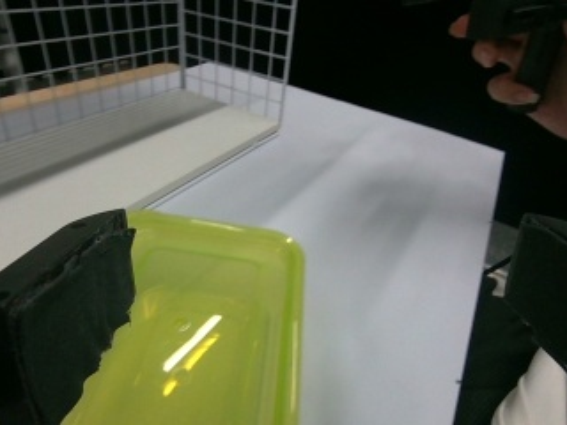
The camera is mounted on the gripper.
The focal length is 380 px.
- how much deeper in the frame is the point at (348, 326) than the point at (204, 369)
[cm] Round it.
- Approximately 4 cm
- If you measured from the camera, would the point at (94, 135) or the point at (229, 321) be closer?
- The point at (229, 321)
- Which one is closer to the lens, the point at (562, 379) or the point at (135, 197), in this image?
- The point at (562, 379)
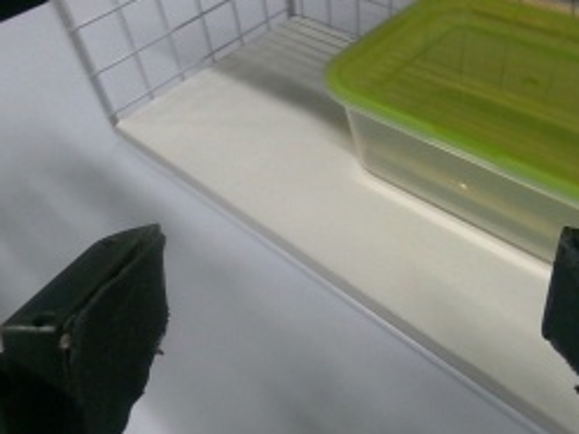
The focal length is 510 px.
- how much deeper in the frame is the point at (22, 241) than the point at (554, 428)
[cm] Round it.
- Approximately 10 cm
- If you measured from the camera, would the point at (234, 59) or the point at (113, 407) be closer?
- The point at (113, 407)
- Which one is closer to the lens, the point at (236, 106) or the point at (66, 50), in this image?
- The point at (236, 106)
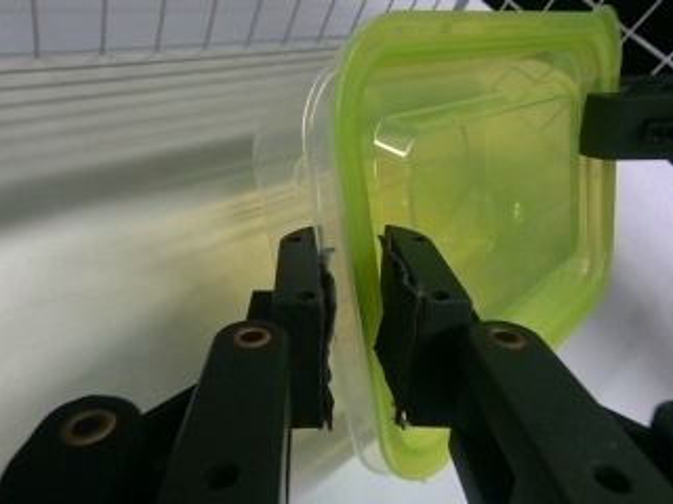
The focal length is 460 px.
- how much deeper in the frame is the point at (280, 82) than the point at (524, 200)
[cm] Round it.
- Approximately 4 cm
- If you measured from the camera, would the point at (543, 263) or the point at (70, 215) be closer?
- The point at (70, 215)
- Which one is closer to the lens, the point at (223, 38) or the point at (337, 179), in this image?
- The point at (337, 179)
